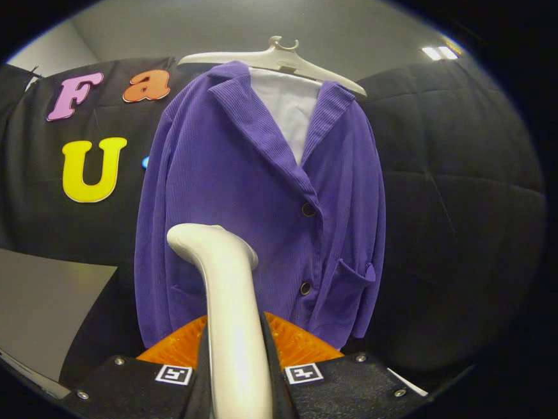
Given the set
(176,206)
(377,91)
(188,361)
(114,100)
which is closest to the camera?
(188,361)

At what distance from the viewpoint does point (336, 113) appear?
0.949 ft

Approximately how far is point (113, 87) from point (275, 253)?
1082 millimetres

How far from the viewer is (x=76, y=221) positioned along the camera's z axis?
542 mm

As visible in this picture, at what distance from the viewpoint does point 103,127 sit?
58.6 centimetres

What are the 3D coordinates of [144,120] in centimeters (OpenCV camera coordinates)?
(-54.1, -45.4, 68.3)

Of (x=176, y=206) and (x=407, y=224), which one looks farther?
(x=407, y=224)

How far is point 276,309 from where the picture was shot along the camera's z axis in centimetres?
25.7

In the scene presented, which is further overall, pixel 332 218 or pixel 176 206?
pixel 332 218

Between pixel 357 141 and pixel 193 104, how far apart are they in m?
0.251

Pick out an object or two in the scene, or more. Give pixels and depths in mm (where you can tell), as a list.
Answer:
- pale hanger [277,58]
- black quilted wall [456,204]
- purple corduroy jacket [245,198]: 257 mm
- white garment steamer [226,294]: 116 mm

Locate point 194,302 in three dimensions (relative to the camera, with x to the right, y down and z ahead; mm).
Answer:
(-110, 145, 242)

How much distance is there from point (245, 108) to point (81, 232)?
83.6cm

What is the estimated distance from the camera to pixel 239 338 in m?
0.088

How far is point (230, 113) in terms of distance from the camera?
0.230m

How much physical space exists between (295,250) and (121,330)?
340 millimetres

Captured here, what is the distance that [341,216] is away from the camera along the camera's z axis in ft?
0.942

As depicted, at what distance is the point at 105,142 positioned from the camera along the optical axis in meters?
0.600
